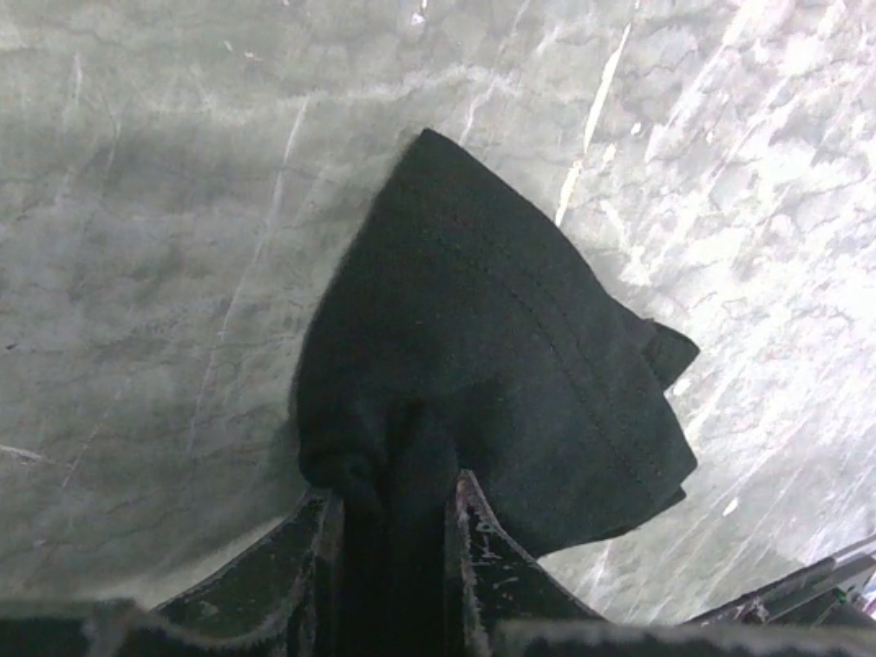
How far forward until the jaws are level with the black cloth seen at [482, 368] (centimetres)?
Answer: ~2.1cm
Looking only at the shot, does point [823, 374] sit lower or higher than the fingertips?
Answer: higher
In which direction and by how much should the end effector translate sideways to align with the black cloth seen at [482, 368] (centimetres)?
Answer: right: 1.6cm
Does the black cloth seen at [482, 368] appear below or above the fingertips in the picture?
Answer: above
